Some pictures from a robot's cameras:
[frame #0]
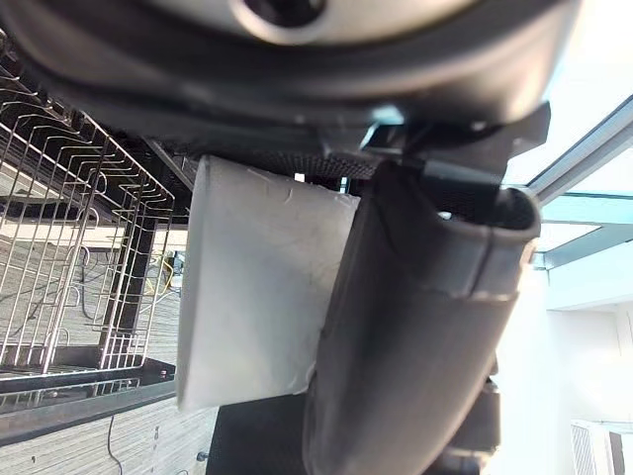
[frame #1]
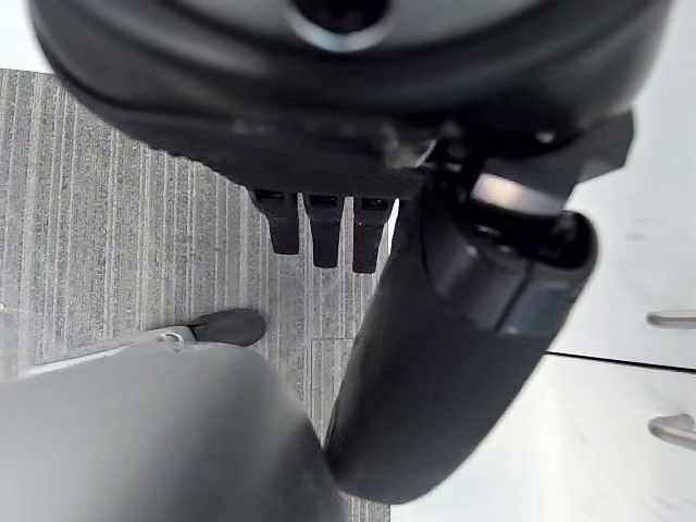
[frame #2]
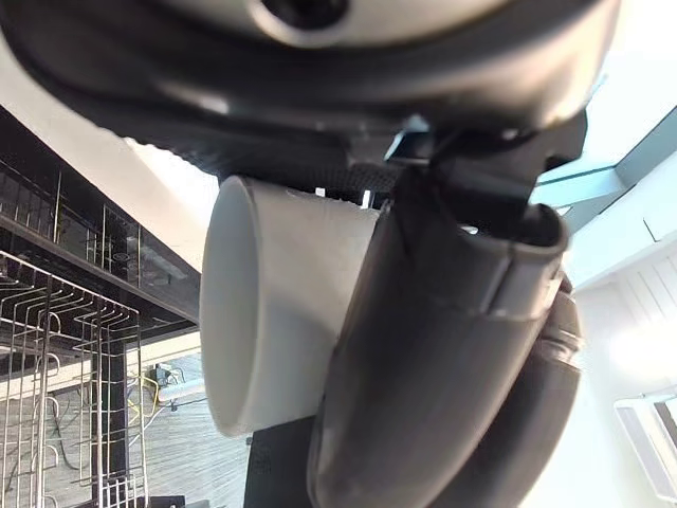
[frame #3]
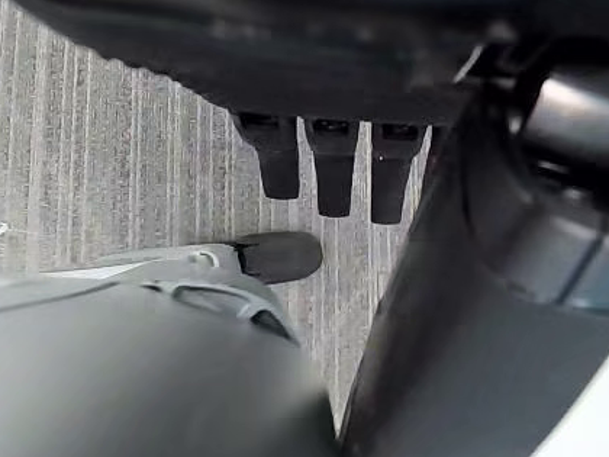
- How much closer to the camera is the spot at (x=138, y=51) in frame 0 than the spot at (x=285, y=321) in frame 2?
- 1.6 inches
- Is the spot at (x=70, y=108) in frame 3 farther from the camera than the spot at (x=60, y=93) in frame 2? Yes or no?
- yes
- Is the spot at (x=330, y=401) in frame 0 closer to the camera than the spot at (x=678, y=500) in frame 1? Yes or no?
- yes
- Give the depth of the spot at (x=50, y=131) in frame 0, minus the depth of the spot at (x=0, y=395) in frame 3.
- 11.8 inches
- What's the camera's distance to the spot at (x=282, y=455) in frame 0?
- 3.7 inches
